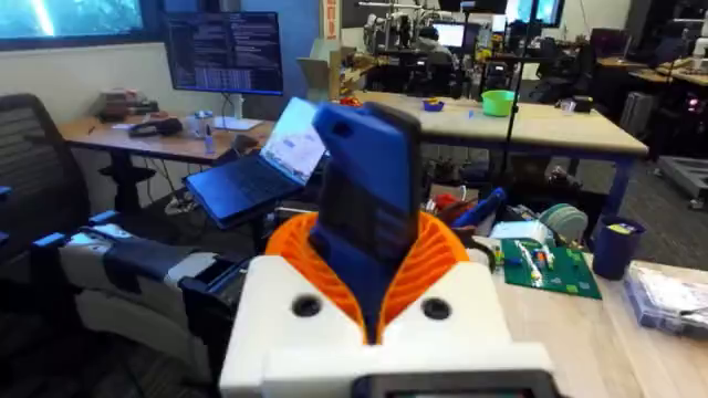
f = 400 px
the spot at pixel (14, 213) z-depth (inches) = 59.5
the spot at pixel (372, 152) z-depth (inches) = 6.2
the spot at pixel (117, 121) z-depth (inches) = 81.2
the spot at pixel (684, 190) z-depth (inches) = 136.5
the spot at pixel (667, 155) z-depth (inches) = 166.8
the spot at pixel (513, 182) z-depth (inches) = 92.6
